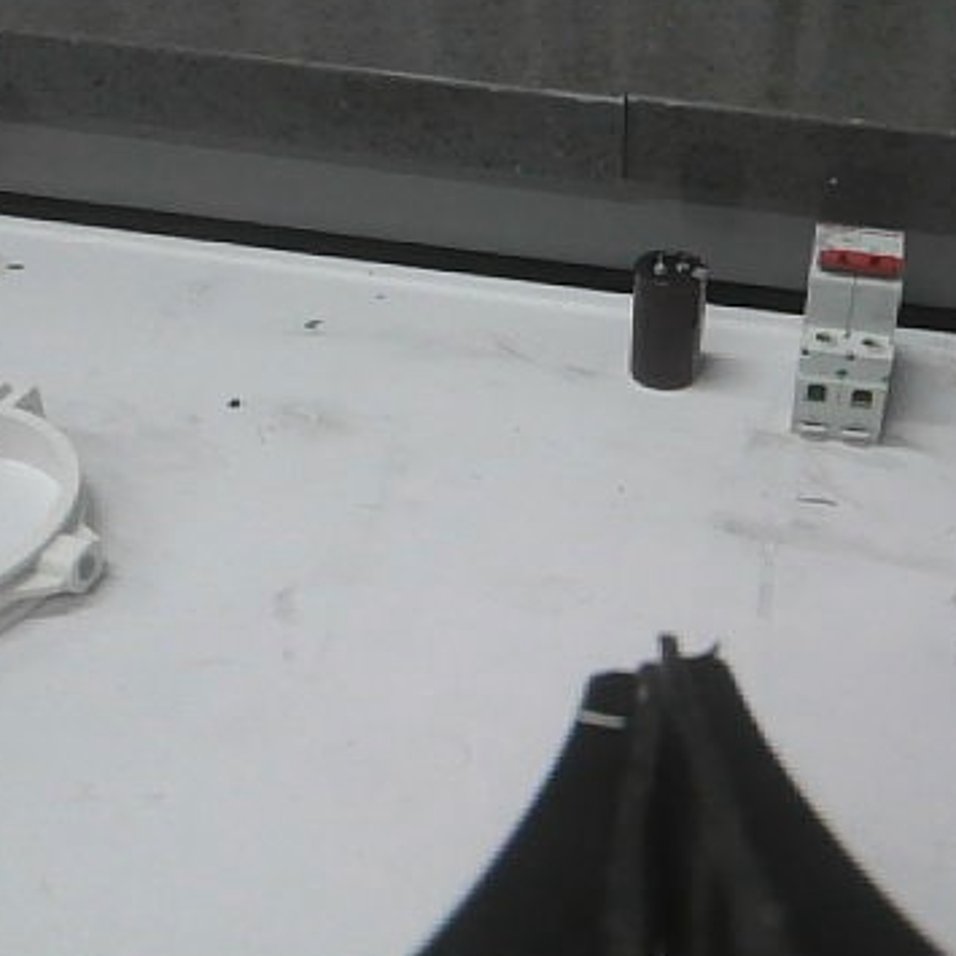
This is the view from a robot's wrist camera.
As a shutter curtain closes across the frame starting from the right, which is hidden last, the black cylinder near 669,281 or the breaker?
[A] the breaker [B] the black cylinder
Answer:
B
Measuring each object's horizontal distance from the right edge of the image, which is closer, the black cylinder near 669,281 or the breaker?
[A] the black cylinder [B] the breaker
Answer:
B
